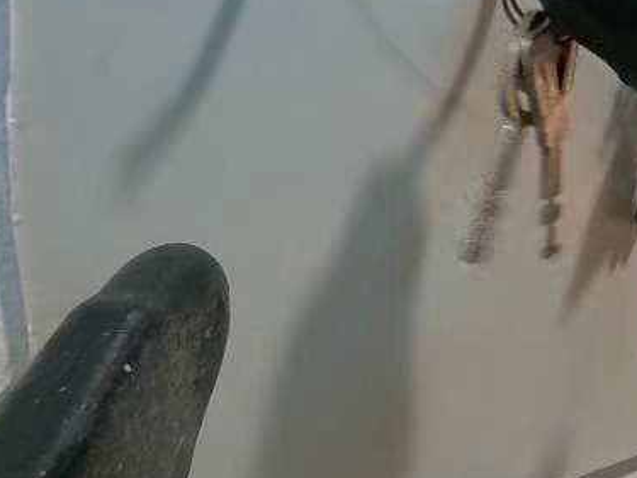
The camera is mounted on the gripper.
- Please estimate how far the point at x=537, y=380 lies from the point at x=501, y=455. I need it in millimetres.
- about 25 mm
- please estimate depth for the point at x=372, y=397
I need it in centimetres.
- about 17.7 cm
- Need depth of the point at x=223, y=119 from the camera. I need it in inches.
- about 5.5 in
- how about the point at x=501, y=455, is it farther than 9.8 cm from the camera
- yes
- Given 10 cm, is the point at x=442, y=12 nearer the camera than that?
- no
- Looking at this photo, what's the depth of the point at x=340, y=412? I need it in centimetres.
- about 17.4 cm
